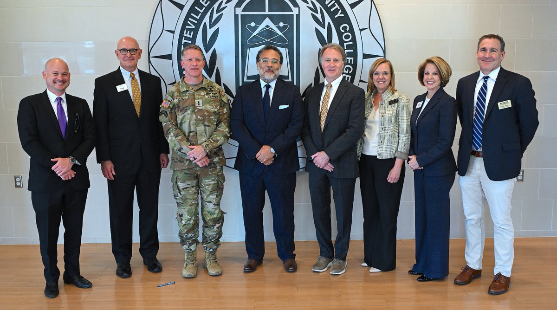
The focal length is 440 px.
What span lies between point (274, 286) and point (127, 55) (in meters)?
2.16

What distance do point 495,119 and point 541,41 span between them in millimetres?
1769

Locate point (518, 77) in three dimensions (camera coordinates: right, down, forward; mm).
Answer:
(1739, -559, 3207)

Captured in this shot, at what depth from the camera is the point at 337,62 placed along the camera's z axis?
11.7ft

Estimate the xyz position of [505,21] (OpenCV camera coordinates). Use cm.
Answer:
(221, -131, 433)

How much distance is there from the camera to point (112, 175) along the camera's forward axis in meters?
3.59

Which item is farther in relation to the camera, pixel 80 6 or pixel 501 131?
pixel 80 6

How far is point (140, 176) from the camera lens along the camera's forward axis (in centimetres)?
367

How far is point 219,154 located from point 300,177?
1.12 meters

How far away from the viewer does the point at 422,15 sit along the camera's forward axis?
432 centimetres

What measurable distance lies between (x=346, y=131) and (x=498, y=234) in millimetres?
1374

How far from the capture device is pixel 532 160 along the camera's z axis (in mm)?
4535

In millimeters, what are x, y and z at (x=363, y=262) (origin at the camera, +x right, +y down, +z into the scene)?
(745, 944, 3895)

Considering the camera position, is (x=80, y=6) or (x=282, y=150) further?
(x=80, y=6)

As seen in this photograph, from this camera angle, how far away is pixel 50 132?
319 cm

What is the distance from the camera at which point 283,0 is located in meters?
4.22

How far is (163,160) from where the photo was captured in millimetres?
3840

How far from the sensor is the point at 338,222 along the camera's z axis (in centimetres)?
368

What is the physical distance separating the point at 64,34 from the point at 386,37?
3.13 metres

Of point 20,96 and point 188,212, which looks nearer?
point 188,212

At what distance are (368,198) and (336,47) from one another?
4.15 ft
